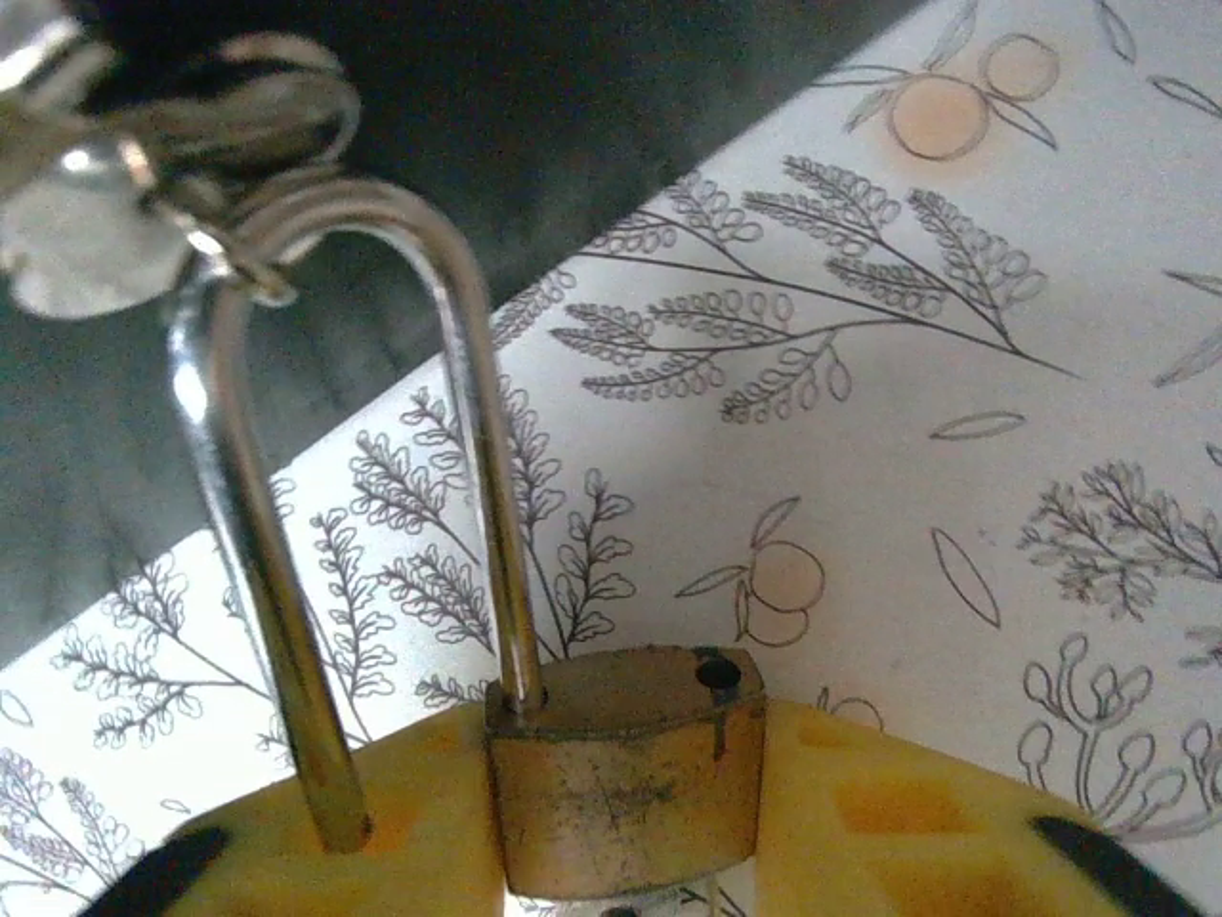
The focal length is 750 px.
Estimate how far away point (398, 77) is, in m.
0.097
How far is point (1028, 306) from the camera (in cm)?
9.1
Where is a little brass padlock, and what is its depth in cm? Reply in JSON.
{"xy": [625, 784], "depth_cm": 7.8}
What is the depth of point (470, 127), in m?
0.097
